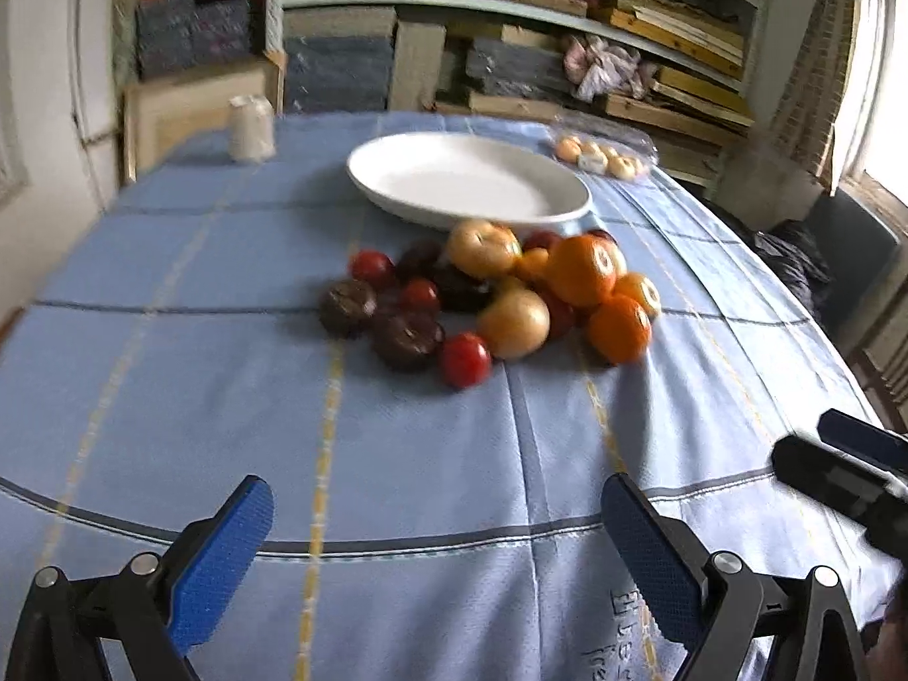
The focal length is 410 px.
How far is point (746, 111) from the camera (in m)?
1.129
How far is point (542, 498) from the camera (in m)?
0.191
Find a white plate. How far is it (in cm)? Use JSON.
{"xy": [431, 178], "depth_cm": 43.6}
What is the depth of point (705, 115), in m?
1.166
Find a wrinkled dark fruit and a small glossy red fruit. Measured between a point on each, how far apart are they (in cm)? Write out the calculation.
Wrinkled dark fruit: pixel (346, 304), depth ≈ 24.8 cm
Small glossy red fruit: pixel (464, 355), depth ≈ 22.3 cm
Difference in the image plane ≈ 7.8 cm
Depth difference = 24.8 - 22.3 = 2.5 cm
Distance = √(difference in the image plane² + depth difference²) = √(7.8² + 2.5²) = 8.2 cm
